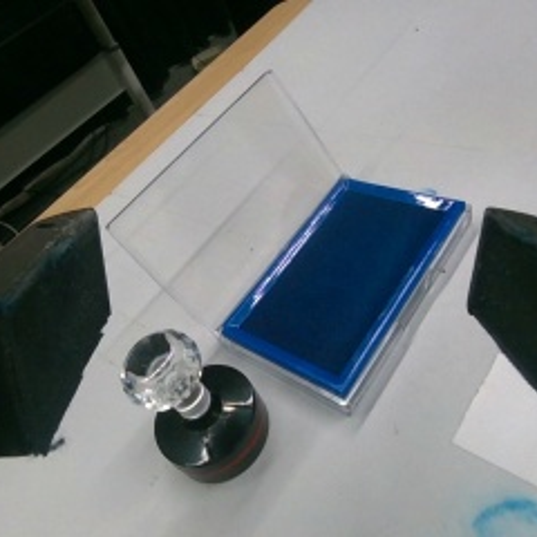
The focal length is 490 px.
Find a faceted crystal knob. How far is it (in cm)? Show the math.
Position in the image: (159, 377)
Endpoints: (160, 409), (181, 334)
Apparent size = sqrt((181 - 160)^2 + (409 - 334)^2) = 78 px
Physical size ≈ 3.1 cm
Distance from the camera = focal length * physical size / apparent size = 490 * 3.1 / 78 = 19.5 cm
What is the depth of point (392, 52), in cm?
43.7
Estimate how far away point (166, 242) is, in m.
0.261
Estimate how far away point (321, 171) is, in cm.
33.4
